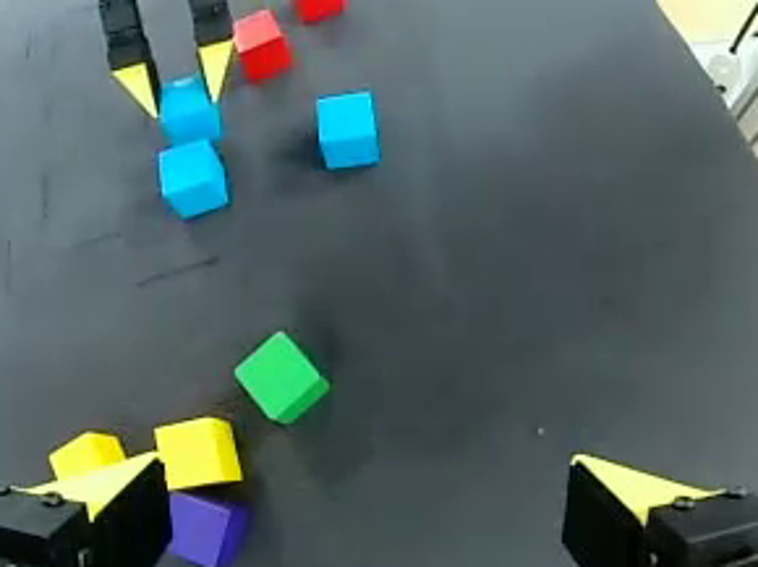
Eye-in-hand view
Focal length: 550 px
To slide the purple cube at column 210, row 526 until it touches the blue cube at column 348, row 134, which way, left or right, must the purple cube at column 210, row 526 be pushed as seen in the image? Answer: right
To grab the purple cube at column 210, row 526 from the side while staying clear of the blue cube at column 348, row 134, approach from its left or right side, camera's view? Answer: left
